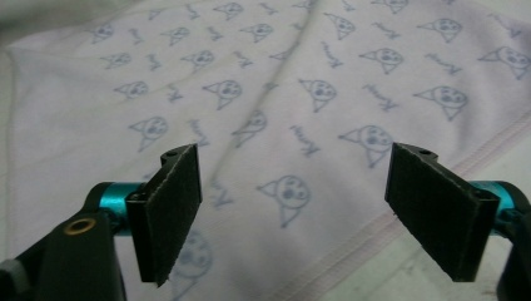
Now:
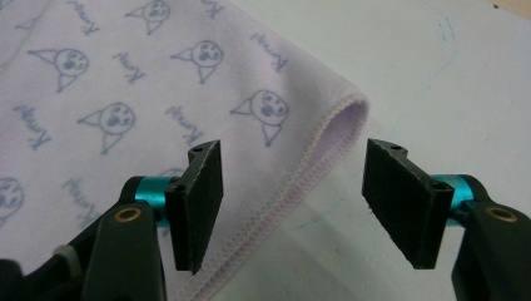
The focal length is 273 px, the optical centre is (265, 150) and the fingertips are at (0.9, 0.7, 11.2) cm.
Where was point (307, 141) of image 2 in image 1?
out of view
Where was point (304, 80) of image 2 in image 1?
out of view
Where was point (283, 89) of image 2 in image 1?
[520, 48]
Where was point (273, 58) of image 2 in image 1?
[507, 30]
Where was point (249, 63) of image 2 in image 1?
[490, 30]
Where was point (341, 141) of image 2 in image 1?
out of view
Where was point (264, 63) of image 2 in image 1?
[502, 31]
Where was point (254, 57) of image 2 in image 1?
[495, 26]
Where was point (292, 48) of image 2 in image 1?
[524, 24]
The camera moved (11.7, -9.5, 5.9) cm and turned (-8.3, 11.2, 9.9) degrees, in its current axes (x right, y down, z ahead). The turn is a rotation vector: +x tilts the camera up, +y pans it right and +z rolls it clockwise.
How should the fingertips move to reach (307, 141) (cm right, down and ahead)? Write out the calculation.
In image 1: out of view, so can't triangulate
Estimated depth: about 13.0 cm
Right of the camera = (x - centre x) * depth / focal length = (307 - 265) * 13.0 / 273 = 2.0 cm
Down from the camera = (y - centre y) * depth / focal length = (141 - 150) * 13.0 / 273 = -0.4 cm
Offset = (right, down, depth) - fingertips = (2.0, -0.4, 13.0) - (0.9, 0.7, 11.2) = (1.1, -1.1, 1.8) cm
Would closing now pinch that exact spot? no
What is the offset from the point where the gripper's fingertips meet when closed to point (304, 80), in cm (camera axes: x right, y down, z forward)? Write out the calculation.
In image 1: out of view, so can't triangulate
Estimated depth: about 13.9 cm
Right of the camera = (x - centre x) * depth / focal length = (304 - 265) * 13.9 / 273 = 2.0 cm
Down from the camera = (y - centre y) * depth / focal length = (80 - 150) * 13.9 / 273 = -3.6 cm
Offset = (right, down, depth) - fingertips = (2.0, -3.6, 13.9) - (0.9, 0.7, 11.2) = (1.1, -4.3, 2.7) cm
Would closing now pinch that exact spot? no
